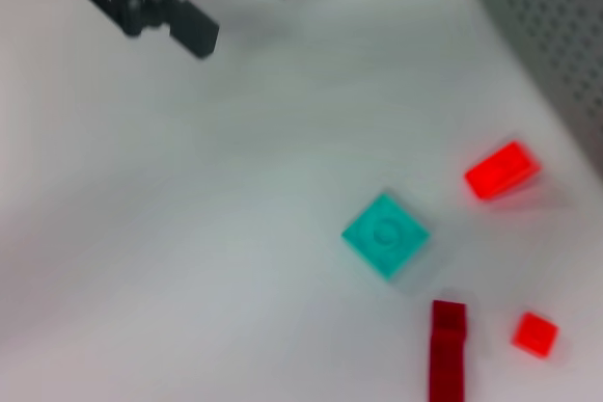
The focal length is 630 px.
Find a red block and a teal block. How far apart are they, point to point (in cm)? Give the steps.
Red block: pixel (511, 165), depth ~ 31.4 cm
Teal block: pixel (384, 235), depth ~ 31.4 cm
Offset in the image plane ~ 7.2 cm
Depth offset = 31.4 - 31.4 = 0.0 cm
Total distance = sqrt(offset in the image plane**2 + depth offset**2) = sqrt(7.2**2 + 0.0**2) = 7.2 cm
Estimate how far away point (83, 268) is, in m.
0.32
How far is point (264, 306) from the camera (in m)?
0.31
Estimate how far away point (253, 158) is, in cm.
34.2
